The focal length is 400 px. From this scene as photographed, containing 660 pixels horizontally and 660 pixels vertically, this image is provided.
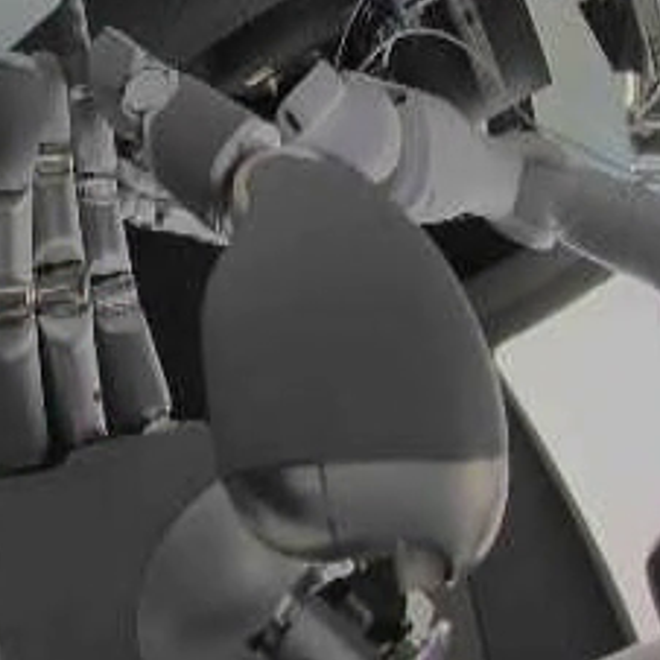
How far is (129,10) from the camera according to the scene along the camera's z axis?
0.331 meters

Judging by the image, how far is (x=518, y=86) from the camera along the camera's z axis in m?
1.247

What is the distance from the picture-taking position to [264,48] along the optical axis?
123.3cm

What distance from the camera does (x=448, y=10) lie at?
3.621 feet

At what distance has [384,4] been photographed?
1.130 metres

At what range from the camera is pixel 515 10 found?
46.57 inches

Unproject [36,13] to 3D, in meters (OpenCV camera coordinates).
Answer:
(-0.221, -0.198, 0.201)

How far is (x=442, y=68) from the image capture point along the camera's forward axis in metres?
1.193

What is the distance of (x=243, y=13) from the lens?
0.562 metres

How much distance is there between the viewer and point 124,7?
1.034 ft

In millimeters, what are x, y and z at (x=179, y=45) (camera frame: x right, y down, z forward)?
(-228, -371, 533)
